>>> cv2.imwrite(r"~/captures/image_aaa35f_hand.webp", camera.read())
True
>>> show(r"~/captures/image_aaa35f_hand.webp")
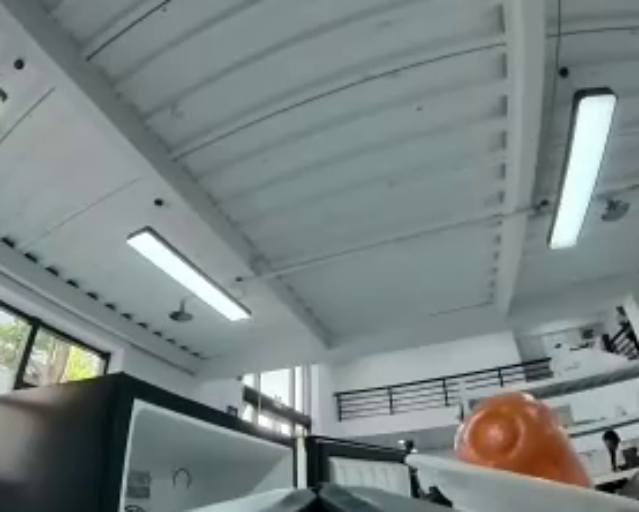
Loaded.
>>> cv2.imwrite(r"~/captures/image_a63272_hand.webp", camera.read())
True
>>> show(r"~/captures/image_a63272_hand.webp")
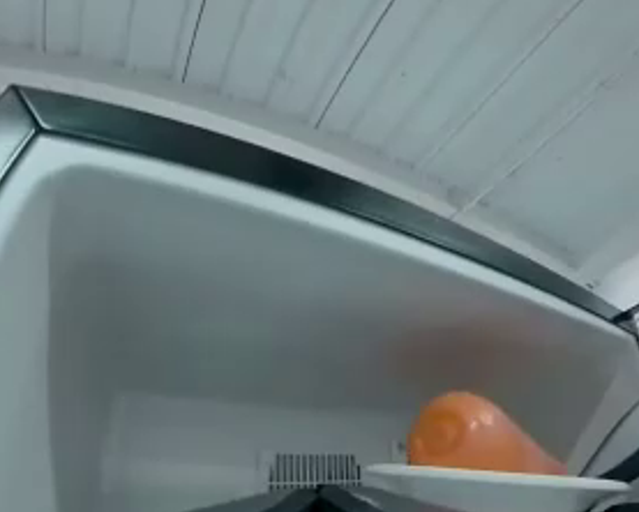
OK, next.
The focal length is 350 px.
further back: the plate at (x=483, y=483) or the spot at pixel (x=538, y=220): The spot at pixel (x=538, y=220).
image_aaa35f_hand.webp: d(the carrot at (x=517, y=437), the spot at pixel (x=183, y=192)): 2.1 m.
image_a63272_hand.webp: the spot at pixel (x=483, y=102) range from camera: 1.8 m.
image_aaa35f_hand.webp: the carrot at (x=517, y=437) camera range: 0.1 m.
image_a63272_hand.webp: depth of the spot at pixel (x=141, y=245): 0.1 m.
